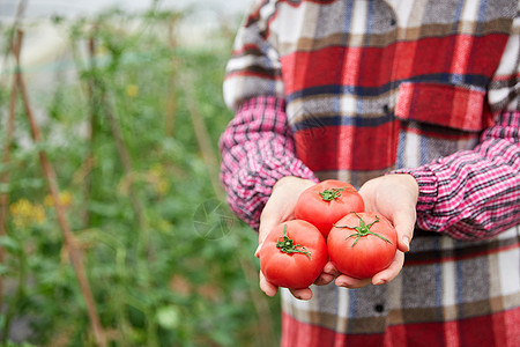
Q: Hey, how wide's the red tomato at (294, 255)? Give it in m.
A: I'd put it at 0.078 metres.
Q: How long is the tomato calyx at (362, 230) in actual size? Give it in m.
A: Estimated 0.065 metres.
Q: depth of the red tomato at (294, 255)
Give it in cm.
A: It's about 85.8 centimetres away.
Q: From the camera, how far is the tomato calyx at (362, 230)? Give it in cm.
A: I'd say 85.6 centimetres.
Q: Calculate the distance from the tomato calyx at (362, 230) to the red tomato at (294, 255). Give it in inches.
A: I'd say 3.1 inches.
